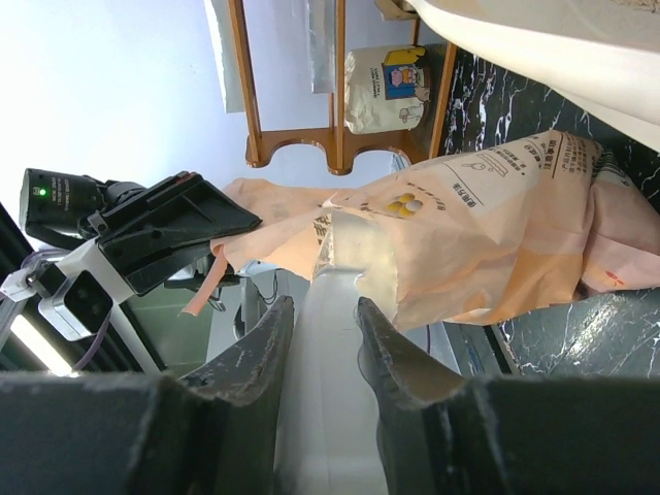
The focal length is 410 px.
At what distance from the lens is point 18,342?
2502 millimetres

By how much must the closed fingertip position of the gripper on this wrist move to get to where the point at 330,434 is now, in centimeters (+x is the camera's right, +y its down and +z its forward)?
(0.1, 2.3, -5.6)

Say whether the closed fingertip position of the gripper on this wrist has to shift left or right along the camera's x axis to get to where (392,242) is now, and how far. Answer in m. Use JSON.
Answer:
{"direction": "right", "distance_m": 0.030}

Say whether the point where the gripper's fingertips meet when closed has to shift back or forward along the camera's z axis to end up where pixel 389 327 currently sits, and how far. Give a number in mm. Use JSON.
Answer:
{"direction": "back", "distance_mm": 42}

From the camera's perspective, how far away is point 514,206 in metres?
0.224

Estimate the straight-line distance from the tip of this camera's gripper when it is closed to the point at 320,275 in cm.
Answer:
2.1

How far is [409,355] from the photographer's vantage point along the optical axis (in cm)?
8.9

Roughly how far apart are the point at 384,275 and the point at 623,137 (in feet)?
0.707

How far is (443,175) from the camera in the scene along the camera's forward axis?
0.241m

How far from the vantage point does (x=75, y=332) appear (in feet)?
1.013

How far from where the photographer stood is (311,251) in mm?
269

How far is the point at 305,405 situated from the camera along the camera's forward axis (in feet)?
0.326

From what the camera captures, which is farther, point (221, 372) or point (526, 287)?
point (526, 287)

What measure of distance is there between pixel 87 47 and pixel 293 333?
83.6 cm

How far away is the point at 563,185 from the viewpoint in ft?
0.820

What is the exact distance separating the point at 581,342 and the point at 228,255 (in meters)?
0.297

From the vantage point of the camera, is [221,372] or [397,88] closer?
[221,372]

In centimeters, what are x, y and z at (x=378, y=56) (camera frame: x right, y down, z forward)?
(6.4, -28.0, 57.4)

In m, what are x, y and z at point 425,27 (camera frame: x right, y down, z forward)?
(0.136, -0.335, 0.597)

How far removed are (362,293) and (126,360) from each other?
13.936 feet

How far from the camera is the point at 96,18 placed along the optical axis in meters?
0.689

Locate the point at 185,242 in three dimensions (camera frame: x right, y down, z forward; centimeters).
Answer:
(-11.9, -0.7, 32.3)

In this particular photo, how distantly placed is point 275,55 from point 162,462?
82.4cm

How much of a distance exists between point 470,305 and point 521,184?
76 millimetres

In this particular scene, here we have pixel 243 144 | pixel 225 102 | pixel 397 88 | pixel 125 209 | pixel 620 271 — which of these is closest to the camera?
pixel 620 271

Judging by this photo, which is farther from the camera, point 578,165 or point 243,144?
point 243,144

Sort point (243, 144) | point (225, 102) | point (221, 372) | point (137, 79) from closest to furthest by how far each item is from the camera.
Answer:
point (221, 372), point (225, 102), point (137, 79), point (243, 144)
